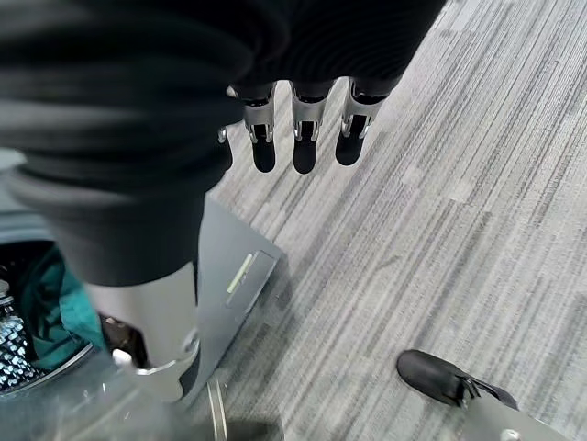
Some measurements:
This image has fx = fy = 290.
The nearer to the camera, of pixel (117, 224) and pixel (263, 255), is pixel (117, 224).
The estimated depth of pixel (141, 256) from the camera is 0.068 meters.
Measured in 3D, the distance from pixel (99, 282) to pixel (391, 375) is 0.597 meters.
